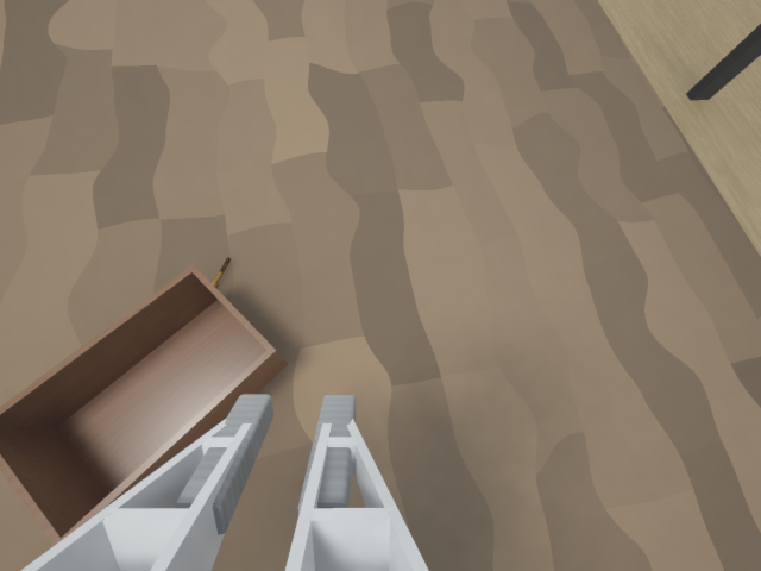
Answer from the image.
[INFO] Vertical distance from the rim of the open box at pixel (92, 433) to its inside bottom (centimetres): 4.3
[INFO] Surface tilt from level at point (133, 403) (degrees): 0
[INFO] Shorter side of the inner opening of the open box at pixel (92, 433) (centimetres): 5.9
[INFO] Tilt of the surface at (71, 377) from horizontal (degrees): 90
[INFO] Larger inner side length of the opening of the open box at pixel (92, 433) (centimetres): 10.3
